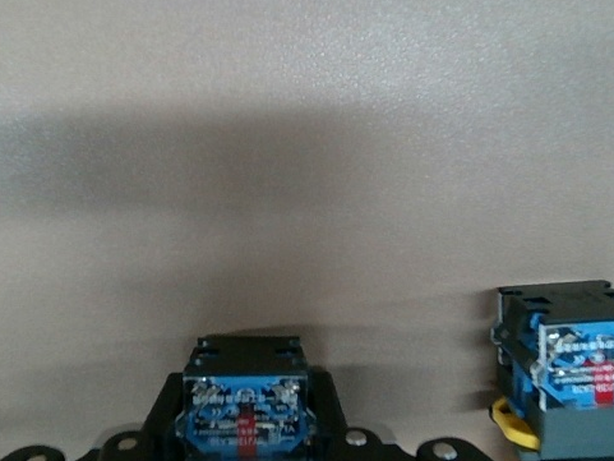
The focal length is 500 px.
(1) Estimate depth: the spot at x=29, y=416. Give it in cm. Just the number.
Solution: 15.9
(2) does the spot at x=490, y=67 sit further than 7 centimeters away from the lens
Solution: Yes
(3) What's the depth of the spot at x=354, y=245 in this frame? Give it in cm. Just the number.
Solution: 14.7
